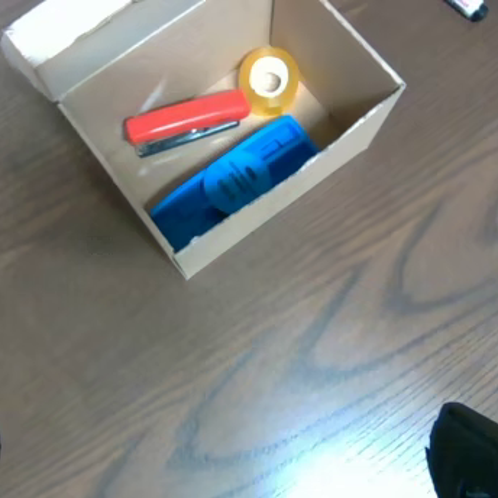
Question: What does the tape roll near column 268, row 77 measure across? (in cm) Return JSON.
Answer: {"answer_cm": 5.0}

Question: What's the distance from my viewpoint to the blue magnetic whiteboard duster near column 271, row 154? (in cm) Return JSON.
Answer: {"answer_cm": 37.3}

